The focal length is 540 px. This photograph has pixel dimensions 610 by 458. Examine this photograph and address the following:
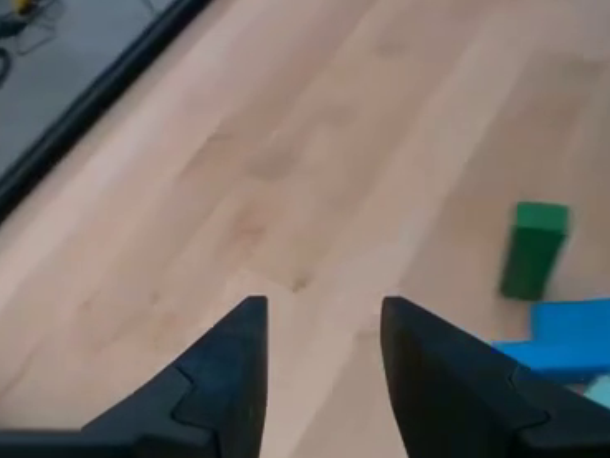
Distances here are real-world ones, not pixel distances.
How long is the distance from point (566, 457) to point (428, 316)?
0.143 ft

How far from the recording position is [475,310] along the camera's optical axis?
30.7 centimetres

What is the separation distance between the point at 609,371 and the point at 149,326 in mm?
258

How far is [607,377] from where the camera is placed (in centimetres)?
25.8

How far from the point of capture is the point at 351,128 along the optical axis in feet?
1.310

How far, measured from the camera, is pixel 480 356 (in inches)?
3.10

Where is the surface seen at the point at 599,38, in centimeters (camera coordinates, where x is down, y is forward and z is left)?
(-13.7, 39.7, -21.1)

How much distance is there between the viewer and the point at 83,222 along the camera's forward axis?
15.87 inches

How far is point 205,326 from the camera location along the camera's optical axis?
33.4cm

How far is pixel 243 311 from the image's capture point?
0.314 feet

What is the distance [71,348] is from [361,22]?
1.136 feet

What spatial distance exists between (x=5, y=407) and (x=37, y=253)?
0.117m

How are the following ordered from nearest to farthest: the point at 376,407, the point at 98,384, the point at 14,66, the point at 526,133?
the point at 376,407 < the point at 98,384 < the point at 526,133 < the point at 14,66

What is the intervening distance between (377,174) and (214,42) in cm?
22.4

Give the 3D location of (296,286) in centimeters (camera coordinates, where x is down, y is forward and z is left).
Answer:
(3.6, 33.7, 0.6)

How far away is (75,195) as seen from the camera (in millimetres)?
420

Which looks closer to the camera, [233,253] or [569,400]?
[569,400]

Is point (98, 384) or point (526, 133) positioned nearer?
point (98, 384)

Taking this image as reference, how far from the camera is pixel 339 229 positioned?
35.4 centimetres

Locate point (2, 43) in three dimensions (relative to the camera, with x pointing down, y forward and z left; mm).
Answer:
(-806, 2242, 1317)

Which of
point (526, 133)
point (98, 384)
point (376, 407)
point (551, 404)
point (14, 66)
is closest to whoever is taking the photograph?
point (551, 404)

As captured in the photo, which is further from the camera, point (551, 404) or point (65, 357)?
point (65, 357)

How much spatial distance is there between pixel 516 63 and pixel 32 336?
0.396 metres
